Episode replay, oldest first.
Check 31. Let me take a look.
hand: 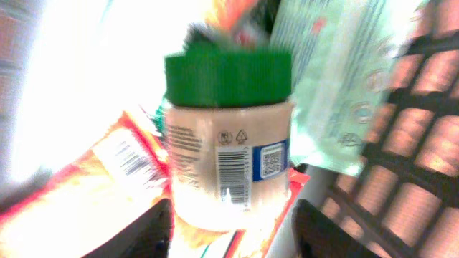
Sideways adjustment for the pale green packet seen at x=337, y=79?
Right: 6.5 cm
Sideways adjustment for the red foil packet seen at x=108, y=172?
Left: 7.4 cm
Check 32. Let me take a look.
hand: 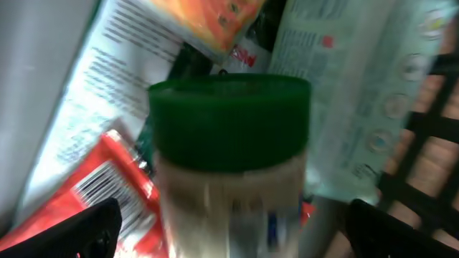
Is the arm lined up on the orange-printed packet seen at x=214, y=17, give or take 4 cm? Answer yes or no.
No
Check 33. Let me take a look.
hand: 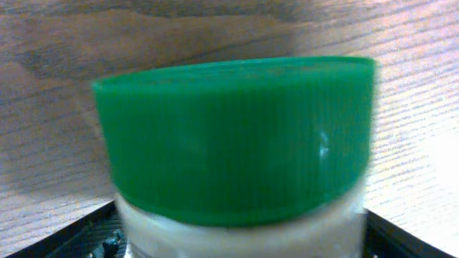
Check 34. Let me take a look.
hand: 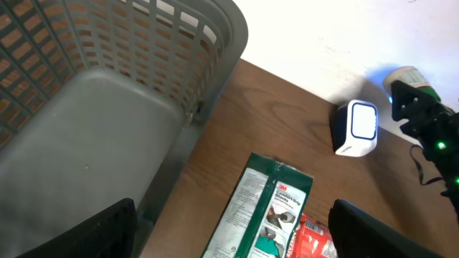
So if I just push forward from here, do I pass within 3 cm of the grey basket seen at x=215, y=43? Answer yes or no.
No
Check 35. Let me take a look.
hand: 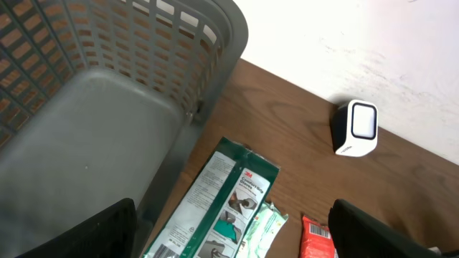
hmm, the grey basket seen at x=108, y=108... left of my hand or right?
Left
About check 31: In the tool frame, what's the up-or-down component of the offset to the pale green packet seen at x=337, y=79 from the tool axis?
Up: 3.8 cm
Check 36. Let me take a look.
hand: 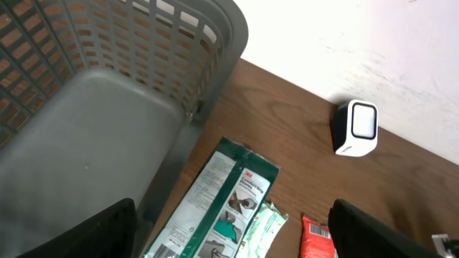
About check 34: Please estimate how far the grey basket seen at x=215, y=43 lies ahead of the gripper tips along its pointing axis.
Approximately 23.1 cm
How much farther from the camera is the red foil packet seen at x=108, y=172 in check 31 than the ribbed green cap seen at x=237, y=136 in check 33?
5.7 cm
